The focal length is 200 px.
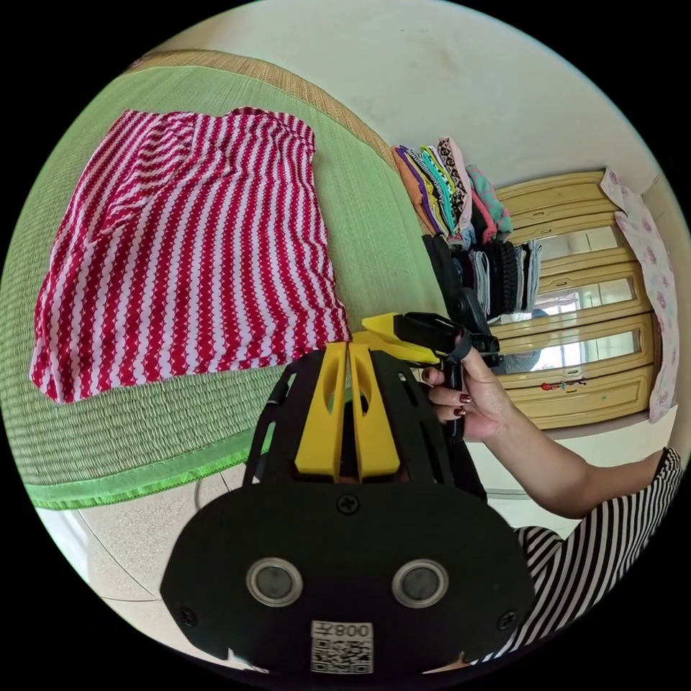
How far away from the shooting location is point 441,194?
0.695 m

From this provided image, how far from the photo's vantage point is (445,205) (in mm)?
735

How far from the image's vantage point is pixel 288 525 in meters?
0.042

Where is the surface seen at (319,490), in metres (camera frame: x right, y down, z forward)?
(-0.009, 0.040, 0.050)

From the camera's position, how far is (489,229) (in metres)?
0.933

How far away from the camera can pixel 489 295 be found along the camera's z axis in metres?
1.042

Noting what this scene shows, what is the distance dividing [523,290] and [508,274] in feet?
0.459

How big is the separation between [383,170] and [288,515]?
3.003ft

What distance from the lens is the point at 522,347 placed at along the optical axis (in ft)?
4.197

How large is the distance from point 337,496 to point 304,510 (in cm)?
1.0

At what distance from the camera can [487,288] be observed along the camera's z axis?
3.372 ft

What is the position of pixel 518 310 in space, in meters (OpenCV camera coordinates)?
(1.044, -0.258, 0.972)

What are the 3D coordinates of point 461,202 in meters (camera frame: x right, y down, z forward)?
(0.517, -0.685, 0.690)

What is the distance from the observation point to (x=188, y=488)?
0.518 metres

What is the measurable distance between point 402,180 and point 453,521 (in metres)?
1.134

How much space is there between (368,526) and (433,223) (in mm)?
1129

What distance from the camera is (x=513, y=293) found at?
3.155 feet
